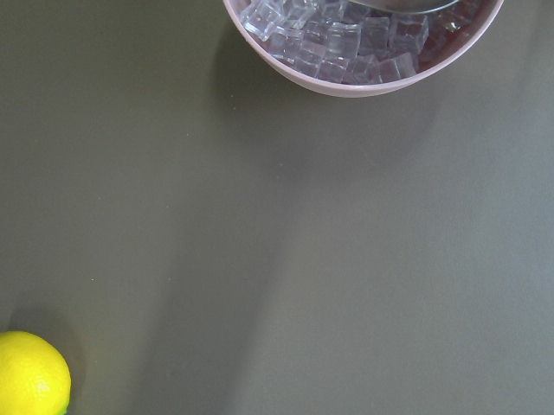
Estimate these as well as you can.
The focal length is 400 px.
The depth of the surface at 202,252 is thirty-six centimetres.
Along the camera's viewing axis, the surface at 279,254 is thirty-six centimetres out.
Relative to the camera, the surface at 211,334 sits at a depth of thirty-six centimetres.
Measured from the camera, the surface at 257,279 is thirty-six centimetres away.
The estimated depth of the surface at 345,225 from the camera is thirty-five centimetres.
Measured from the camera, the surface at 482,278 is thirty-four centimetres away.
